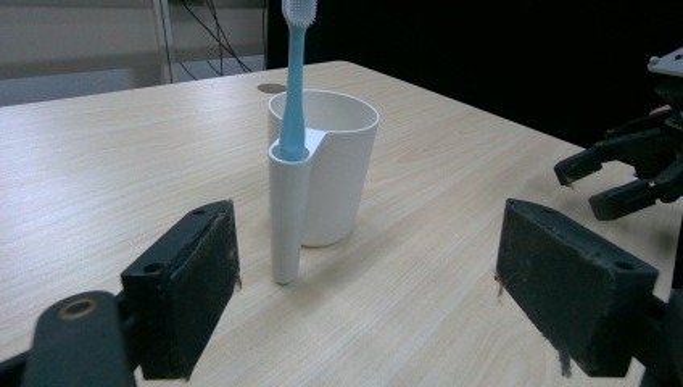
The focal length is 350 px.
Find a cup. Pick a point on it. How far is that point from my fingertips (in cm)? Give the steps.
Where the fingertips would meet: at (371, 216), depth ≈ 11.4 cm
Cup: at (337, 165), depth ≈ 22.2 cm
Forward = object depth - fingertip depth = 22.2 - 11.4 = 10.8 cm
Right of the fingertips ≈ -1.2 cm
Down from the fingertips ≈ -2.5 cm
Total distance = √(forward² + right² + down²) = √(10.8² + (-1.2)² + (-2.5)²) = 11.2 cm
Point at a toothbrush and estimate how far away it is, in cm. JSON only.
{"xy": [290, 141], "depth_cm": 16.6}
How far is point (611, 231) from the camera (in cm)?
33.4
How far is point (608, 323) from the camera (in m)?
0.063
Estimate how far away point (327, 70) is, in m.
0.665
